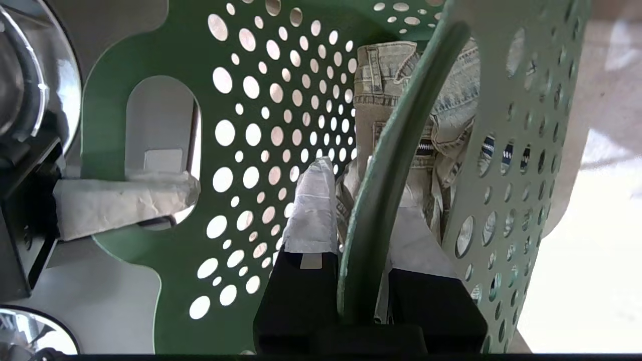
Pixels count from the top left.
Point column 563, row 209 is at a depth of 0.51m.
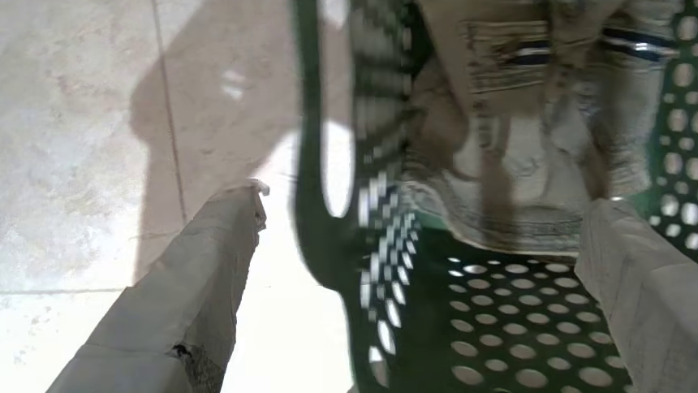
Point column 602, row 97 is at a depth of 0.44m.
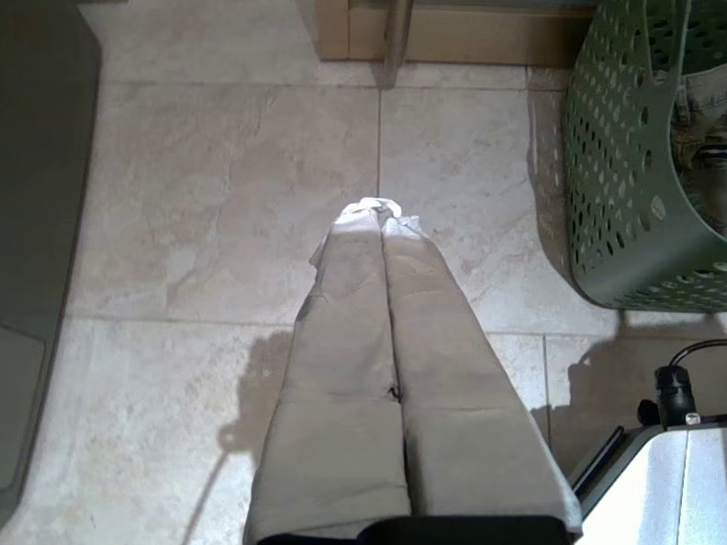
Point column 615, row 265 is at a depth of 0.61m.
